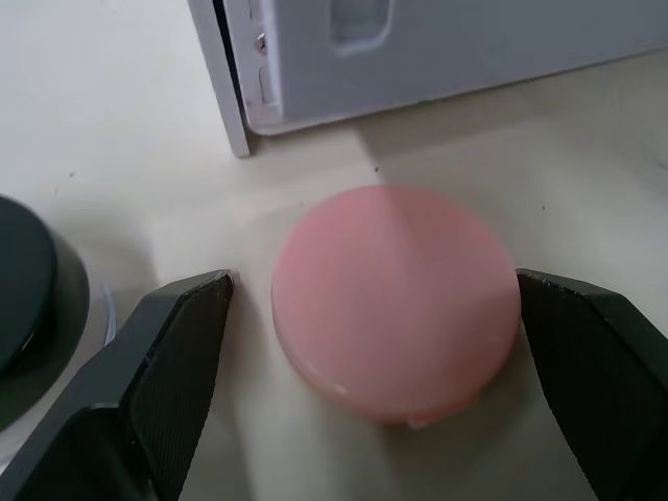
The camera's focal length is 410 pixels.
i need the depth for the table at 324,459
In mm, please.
86 millimeters
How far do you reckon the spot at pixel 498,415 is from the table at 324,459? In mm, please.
39 millimeters
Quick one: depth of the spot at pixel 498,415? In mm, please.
90 millimeters
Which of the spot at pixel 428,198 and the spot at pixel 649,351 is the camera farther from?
the spot at pixel 428,198
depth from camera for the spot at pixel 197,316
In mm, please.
77 millimeters
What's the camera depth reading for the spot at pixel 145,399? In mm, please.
58 millimeters
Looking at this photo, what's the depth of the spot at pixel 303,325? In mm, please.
80 millimeters
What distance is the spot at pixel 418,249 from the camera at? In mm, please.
89 millimeters
